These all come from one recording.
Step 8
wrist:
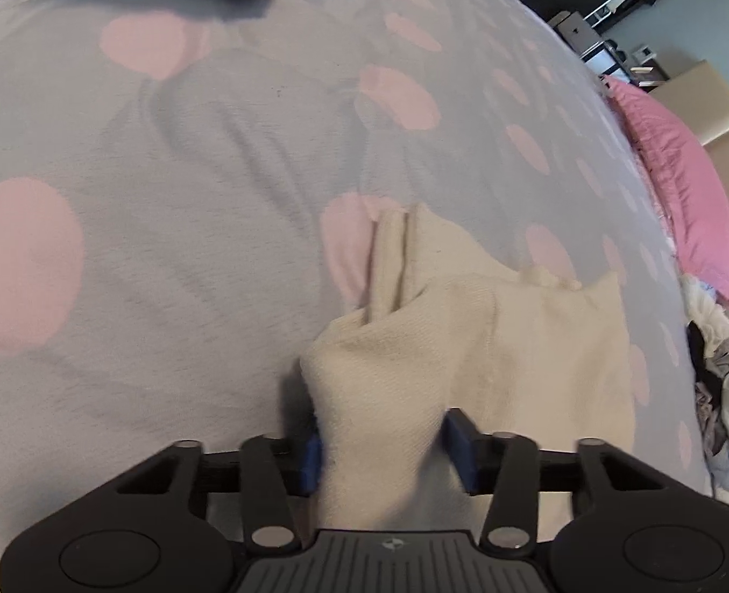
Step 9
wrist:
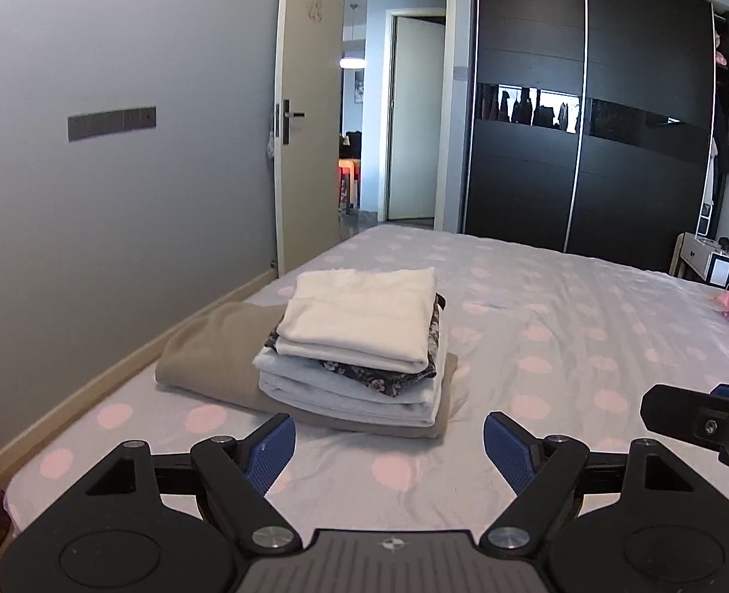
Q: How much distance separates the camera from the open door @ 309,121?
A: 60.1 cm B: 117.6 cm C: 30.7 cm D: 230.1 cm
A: D
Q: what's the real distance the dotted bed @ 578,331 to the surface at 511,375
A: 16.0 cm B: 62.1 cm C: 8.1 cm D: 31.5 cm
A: D
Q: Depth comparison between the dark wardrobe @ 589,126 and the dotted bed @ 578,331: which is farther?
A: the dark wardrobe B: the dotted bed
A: A
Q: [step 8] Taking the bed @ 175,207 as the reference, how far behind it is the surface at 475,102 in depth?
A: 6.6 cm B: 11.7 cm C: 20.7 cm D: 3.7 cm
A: C
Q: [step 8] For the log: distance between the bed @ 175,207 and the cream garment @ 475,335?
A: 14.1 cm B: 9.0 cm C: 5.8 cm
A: A
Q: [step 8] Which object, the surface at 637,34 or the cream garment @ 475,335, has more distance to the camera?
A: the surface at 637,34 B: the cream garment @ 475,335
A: A
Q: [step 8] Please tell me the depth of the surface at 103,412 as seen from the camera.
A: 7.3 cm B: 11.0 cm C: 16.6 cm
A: B
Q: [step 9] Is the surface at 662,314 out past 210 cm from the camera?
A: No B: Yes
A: A
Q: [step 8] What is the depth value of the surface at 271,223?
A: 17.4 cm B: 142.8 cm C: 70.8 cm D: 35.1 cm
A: A
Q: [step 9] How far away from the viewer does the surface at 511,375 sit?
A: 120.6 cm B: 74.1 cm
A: B
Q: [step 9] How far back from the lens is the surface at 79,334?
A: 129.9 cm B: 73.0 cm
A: A
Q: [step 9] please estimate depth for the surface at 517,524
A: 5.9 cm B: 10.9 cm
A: A
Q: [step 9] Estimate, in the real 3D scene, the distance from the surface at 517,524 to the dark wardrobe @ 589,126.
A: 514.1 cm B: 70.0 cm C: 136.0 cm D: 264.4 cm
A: D
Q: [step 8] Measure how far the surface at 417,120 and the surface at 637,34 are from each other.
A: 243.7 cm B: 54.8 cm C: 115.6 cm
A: A
